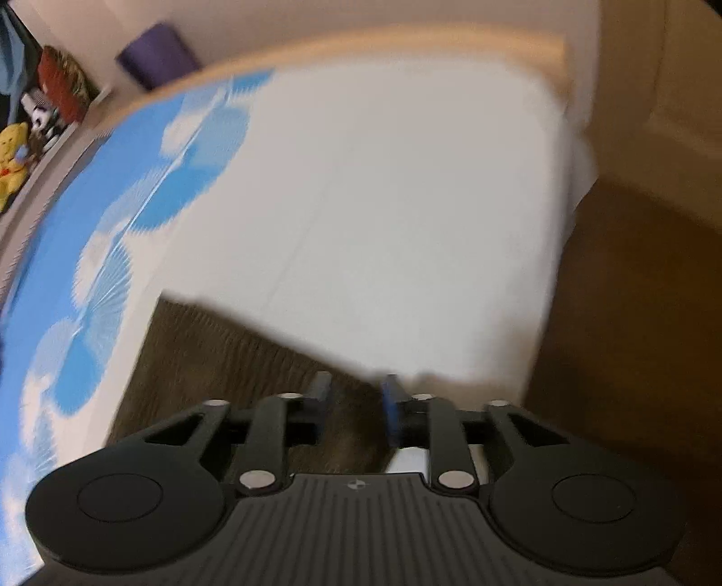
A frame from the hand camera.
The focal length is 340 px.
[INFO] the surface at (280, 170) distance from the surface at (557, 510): 36 centimetres
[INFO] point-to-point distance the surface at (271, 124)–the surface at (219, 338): 29 centimetres
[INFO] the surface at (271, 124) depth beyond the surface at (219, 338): 13 centimetres
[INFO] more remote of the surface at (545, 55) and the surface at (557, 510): the surface at (545, 55)
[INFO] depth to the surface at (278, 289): 27 centimetres
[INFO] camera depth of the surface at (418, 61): 35 centimetres
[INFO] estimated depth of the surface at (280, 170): 34 centimetres
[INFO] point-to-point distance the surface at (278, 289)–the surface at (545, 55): 43 centimetres
